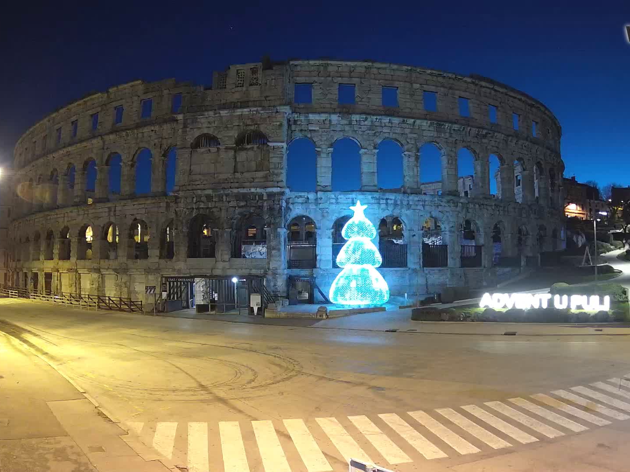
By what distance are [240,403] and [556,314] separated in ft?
69.8

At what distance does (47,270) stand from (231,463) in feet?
163

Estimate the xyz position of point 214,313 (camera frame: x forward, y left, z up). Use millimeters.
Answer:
(34276, 7176, -5558)

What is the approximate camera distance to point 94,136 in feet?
149

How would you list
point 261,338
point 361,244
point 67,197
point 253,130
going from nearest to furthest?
point 261,338, point 361,244, point 253,130, point 67,197

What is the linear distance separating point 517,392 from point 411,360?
5.10 metres

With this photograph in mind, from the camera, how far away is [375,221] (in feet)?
123

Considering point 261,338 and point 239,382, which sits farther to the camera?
point 261,338

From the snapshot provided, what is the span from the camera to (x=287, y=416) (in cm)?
1151

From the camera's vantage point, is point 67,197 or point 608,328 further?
point 67,197

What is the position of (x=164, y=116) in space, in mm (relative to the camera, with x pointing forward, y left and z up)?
(40928, 12849, 10256)

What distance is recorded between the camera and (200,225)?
43.4 metres

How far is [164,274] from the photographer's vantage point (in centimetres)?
4011

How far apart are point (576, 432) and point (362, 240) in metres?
22.0

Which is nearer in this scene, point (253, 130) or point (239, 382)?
point (239, 382)

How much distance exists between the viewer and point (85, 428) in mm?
9551

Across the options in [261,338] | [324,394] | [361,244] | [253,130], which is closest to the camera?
[324,394]

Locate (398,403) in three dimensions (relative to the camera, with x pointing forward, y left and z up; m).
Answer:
(12.51, -2.21, -4.41)

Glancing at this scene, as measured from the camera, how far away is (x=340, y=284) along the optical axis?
3276 cm

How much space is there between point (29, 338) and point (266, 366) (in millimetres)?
14745

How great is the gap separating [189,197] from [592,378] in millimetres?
31477

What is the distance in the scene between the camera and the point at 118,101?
1743 inches

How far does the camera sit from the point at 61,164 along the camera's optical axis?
5005 centimetres
